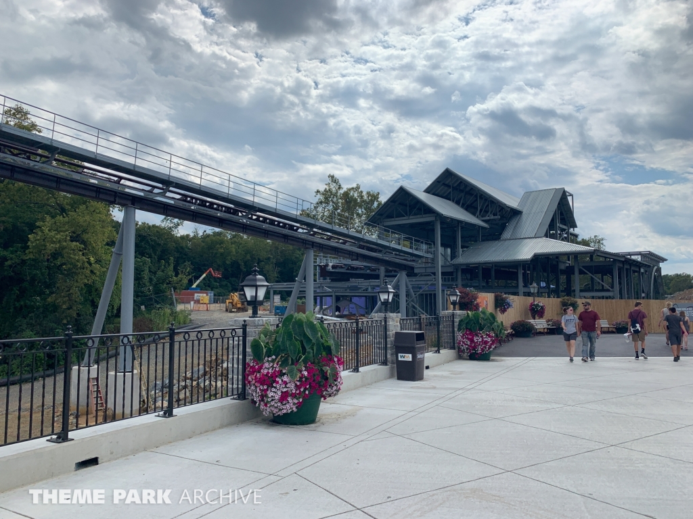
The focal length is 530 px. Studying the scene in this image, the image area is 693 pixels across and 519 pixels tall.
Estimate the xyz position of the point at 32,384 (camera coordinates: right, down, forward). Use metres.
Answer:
(-3.20, 1.28, 5.41)

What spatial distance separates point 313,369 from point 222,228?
14906 mm

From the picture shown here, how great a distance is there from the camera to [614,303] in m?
32.0

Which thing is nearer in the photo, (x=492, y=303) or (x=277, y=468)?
(x=277, y=468)

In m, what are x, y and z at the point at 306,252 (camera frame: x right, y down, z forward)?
(-1.89, -0.34, 25.34)

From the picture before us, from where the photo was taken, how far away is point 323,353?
7504mm

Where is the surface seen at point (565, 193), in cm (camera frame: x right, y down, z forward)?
(2079, -627, 5031)

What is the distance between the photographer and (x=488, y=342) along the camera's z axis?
16.5 m

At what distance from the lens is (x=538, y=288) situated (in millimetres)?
39375

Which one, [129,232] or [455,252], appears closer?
[129,232]

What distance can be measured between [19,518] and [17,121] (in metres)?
33.4

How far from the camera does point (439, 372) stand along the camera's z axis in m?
13.6

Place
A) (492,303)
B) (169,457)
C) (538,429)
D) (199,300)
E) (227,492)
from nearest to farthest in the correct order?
1. (227,492)
2. (169,457)
3. (538,429)
4. (492,303)
5. (199,300)

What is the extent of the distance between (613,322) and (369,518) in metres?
31.0

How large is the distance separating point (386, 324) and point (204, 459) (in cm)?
691

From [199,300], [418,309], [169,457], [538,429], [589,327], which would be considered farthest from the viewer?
[199,300]

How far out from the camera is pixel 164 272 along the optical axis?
4497cm

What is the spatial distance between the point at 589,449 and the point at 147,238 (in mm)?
44332

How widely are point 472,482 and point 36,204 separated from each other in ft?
113

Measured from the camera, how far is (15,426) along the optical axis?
445 inches

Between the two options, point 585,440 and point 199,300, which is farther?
point 199,300

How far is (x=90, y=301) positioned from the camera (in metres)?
33.4

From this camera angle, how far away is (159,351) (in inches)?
1029
